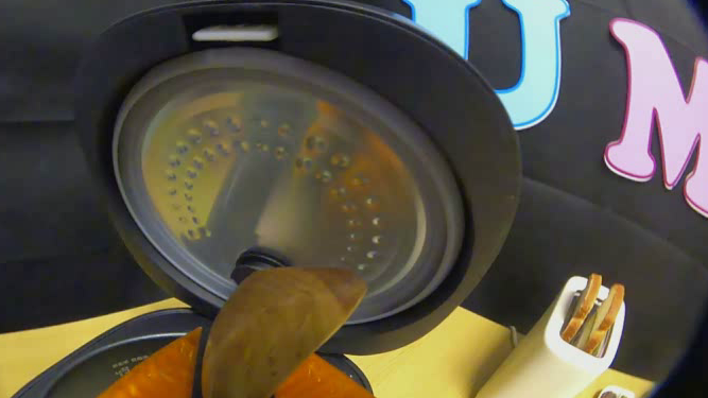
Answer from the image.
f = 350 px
Can you tell how far the surface at (37, 208) is from the camera? [cm]

54.7

Between the surface at (251, 385) and the surface at (32, 53), what's the distance? [cm]

83.4

Could you estimate how far the surface at (364, 364) is from the camera? [cm]

43.7

Which has more distance from the camera: the surface at (33, 201) or the surface at (32, 53)?

surface at (33, 201)

Tell me the distance from the viewpoint to the surface at (62, 167). [cm]

57.9

Tell me if the surface at (370, 381) is beyond 20 cm from the camera. (yes/no)

Yes.

What's the z-distance of the surface at (251, 385) from the camera? [cm]

8.2

